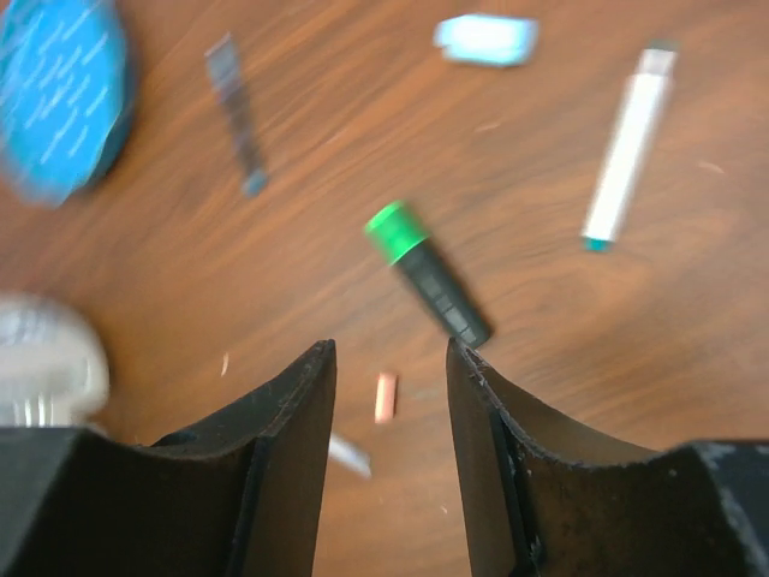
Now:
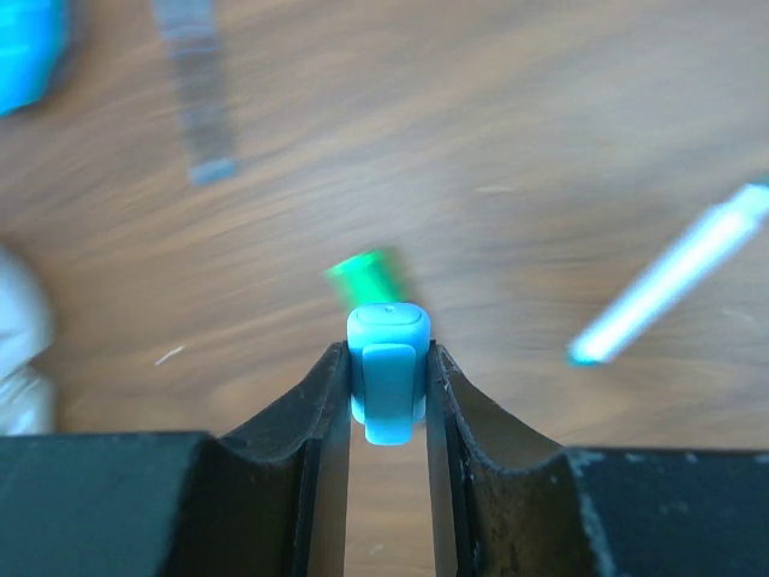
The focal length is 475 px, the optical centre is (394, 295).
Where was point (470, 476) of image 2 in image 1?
on the gripper
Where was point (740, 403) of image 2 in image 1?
[736, 243]
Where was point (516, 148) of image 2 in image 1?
[498, 92]
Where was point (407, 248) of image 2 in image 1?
[426, 196]
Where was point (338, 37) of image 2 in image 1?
[348, 52]
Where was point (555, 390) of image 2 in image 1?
[576, 281]
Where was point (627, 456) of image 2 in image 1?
on the gripper
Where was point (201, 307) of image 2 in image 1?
[255, 303]
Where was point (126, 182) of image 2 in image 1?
[186, 213]
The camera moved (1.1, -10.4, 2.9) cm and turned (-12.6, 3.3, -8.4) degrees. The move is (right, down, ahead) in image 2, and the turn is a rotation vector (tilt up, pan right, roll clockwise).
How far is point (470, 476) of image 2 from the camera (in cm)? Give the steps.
Same point in image 1: it moves with the camera, so can't triangulate
Estimated depth ~ 5.8 cm
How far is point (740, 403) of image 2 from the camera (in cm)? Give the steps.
Same point in image 1: (736, 243)
Lens distortion: small
Without the rotation = (736, 243) rotated by (12.6, -3.3, 8.4) degrees = (719, 187)
Shift in y = 187 - 403 = -216 px
Pixels from centre = 187 - 295 = -108 px
Depth = (focal length * move down - pixels from centre * move ahead) / shift = (475 * (-10.4) - (-108) * 2.9) / (-216) = (-4940 - (-313.2)) / (-216) = -4626.8 / (-216) = 21.4 cm
